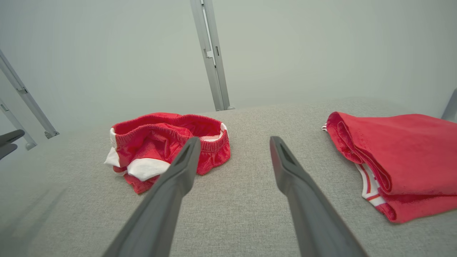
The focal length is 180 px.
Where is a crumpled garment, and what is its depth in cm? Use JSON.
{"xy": [167, 142], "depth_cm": 25.9}
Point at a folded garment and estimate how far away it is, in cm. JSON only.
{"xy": [399, 154], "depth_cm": 21.4}
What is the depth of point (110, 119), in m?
0.92
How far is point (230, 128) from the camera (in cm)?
38.4
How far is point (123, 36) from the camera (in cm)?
70.5
